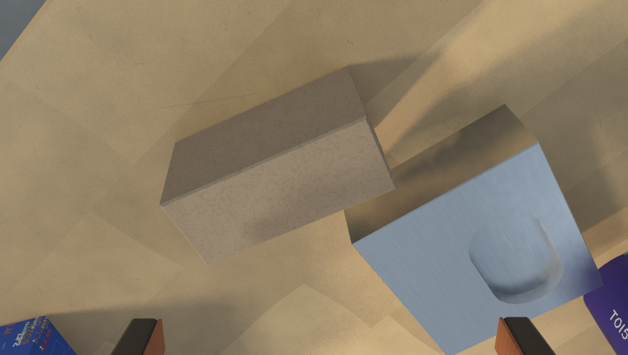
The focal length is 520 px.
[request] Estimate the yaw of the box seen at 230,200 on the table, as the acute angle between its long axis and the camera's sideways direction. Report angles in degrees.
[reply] 24
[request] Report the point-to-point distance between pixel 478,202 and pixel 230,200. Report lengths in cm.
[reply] 10.1
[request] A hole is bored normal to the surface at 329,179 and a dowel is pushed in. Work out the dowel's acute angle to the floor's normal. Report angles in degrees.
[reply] 0
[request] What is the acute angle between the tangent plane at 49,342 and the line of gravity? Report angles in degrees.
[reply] 0
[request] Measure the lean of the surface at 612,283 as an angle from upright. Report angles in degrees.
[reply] 3
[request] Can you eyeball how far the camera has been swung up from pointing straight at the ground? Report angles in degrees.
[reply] 34
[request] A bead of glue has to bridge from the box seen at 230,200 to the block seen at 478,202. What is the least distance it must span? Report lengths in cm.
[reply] 2.3
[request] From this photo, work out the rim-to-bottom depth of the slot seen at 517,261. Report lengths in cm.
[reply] 0.6
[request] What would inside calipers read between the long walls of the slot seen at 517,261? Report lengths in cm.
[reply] 3.4
